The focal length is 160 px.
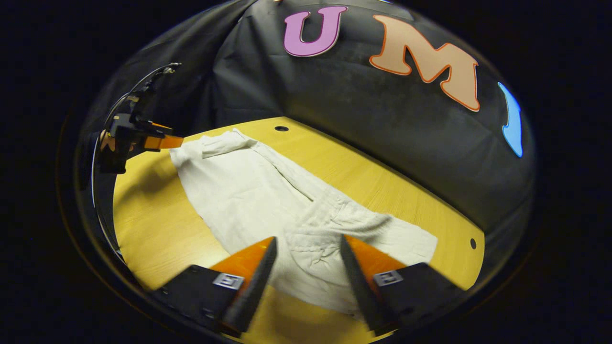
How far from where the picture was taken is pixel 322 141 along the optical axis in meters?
0.531

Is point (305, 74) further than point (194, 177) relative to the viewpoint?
Yes

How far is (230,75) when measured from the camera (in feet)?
1.934

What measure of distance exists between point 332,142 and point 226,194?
0.411m

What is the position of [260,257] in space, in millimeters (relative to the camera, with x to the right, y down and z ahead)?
(-35, 71, 97)

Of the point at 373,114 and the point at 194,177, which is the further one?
the point at 373,114

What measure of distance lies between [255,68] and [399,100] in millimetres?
629

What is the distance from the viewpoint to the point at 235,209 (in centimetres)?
23.4

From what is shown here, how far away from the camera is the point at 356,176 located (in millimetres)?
395

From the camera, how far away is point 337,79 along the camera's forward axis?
15.20 inches

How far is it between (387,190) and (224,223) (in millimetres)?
380

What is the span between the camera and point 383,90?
12.91 inches

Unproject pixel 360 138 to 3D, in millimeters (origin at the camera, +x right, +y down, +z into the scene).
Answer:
(178, -142, 474)

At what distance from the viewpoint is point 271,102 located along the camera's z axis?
607 mm

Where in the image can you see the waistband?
[330, 230]

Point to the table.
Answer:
[158,230]

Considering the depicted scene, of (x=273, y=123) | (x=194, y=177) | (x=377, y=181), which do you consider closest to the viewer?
(x=194, y=177)

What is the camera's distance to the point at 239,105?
720 mm

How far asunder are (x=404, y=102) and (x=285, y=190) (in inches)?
16.06
